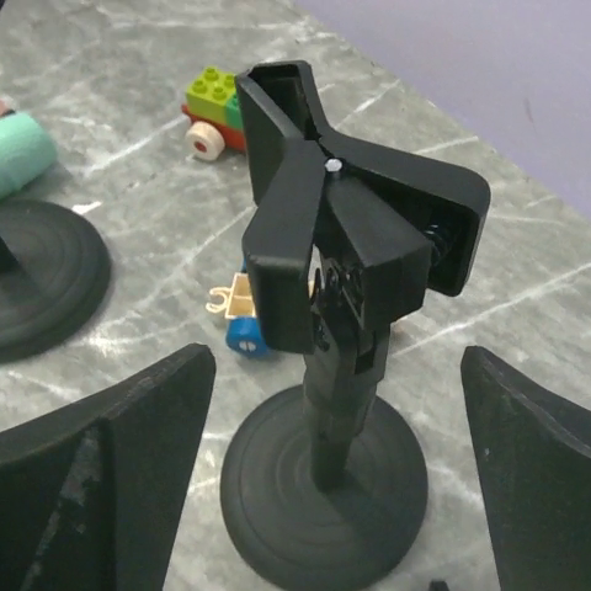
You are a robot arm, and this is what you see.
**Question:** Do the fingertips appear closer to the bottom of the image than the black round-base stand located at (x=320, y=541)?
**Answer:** No.

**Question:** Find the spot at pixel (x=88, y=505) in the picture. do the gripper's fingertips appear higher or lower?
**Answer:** In the picture, the gripper's fingertips appear higher than the spot at pixel (x=88, y=505).

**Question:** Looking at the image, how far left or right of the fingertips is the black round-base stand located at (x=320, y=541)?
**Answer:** Probably 1cm left.

